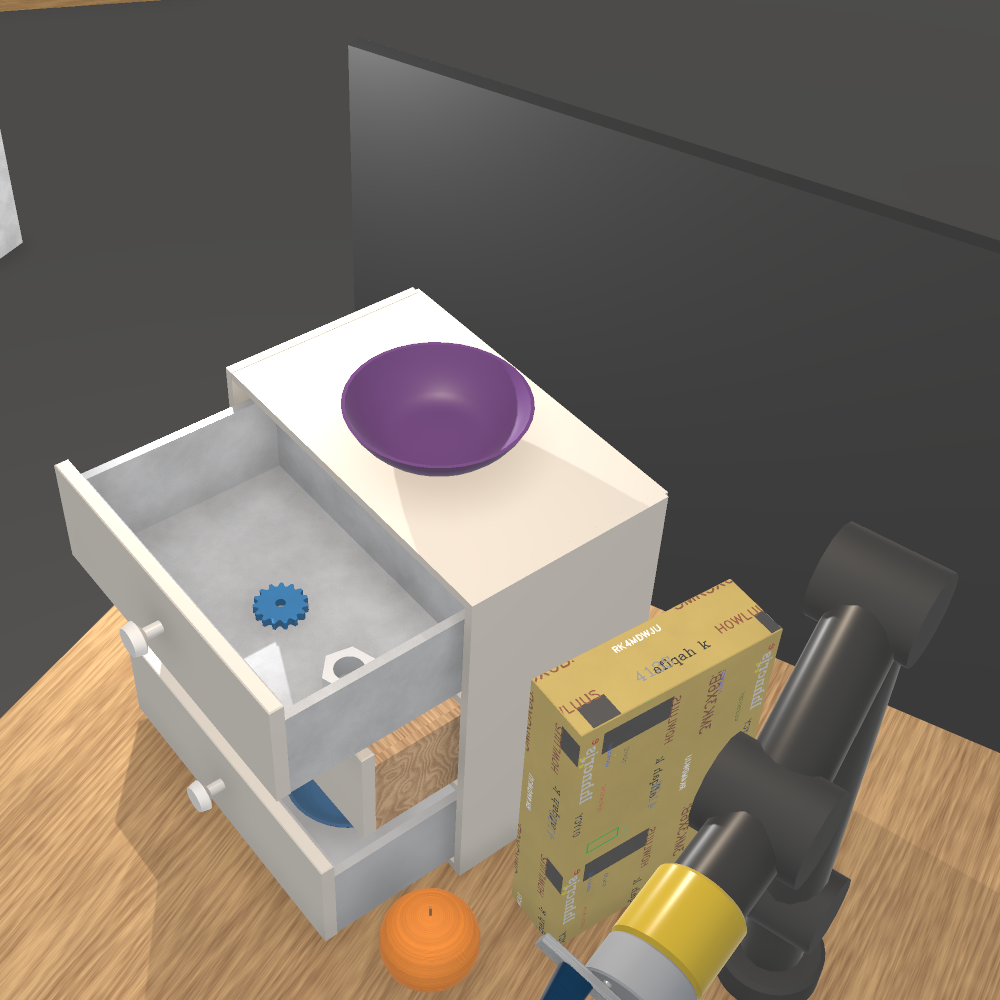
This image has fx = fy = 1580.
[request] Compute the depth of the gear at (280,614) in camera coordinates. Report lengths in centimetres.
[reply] 125
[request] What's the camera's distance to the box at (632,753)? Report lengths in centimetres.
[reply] 118
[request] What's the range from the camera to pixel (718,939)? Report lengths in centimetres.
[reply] 89
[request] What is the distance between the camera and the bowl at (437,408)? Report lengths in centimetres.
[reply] 128
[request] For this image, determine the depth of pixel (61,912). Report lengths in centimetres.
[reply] 133
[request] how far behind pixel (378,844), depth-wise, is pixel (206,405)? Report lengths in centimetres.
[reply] 167
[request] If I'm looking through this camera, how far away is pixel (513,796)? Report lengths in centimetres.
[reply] 135
